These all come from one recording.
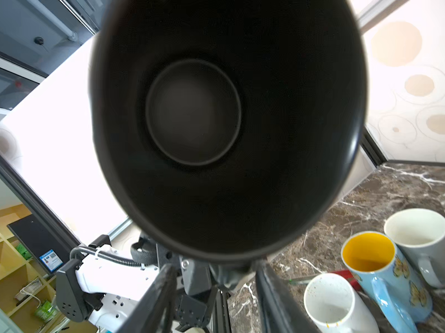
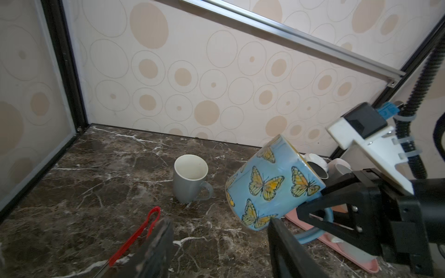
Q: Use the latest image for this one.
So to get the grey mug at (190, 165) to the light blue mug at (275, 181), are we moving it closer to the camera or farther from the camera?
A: closer
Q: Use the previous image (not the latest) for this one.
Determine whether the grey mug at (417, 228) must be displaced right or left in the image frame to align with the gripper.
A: left
